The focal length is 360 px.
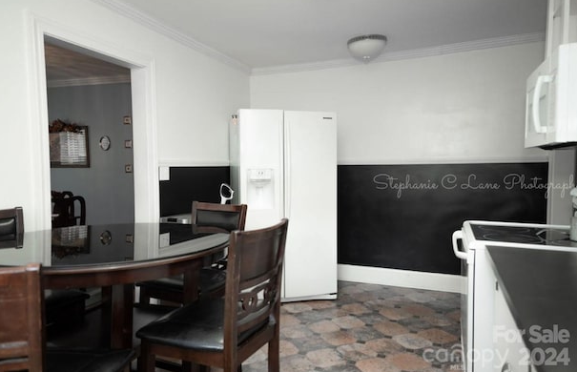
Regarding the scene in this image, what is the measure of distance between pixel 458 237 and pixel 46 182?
95.1 inches

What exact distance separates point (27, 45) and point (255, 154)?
1.82 m

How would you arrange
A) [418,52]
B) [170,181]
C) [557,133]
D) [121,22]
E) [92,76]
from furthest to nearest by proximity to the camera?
[92,76], [418,52], [170,181], [121,22], [557,133]

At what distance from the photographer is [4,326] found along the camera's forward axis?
0.92m

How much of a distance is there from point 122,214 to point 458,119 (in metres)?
4.05

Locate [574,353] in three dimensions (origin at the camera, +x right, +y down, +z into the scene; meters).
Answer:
(0.52, 0.30, 0.66)

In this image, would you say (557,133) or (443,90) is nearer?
(557,133)

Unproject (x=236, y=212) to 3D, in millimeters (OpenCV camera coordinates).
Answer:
(-345, 172, 2393)

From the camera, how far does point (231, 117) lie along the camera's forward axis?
3.85 meters

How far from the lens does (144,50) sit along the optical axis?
2.80 metres

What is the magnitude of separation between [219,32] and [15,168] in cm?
191

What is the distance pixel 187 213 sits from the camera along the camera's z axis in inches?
130

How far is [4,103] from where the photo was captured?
191 centimetres

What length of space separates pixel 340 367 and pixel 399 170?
2.16 metres

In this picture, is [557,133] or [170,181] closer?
[557,133]

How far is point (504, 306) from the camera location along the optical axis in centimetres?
121

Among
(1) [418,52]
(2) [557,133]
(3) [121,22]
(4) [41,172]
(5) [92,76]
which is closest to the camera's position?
(2) [557,133]

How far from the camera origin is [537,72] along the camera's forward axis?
1824 mm

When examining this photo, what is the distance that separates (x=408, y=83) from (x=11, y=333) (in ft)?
12.1

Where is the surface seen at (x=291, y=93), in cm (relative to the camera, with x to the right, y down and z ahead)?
(3, -108, 421)

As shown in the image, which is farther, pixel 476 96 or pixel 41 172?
pixel 476 96

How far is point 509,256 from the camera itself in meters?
1.45

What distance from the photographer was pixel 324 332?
2.76 meters
